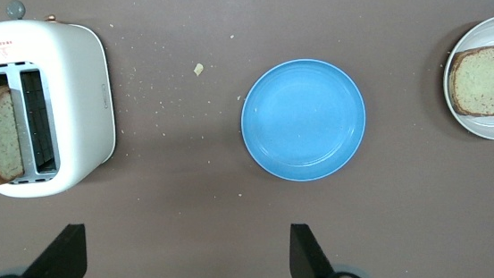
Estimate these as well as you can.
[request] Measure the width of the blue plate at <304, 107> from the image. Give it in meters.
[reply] 0.198m
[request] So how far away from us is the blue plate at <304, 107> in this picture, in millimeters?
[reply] 565mm
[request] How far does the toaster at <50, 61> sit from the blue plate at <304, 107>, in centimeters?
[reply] 38.1cm
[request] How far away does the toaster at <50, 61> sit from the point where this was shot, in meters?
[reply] 0.410m
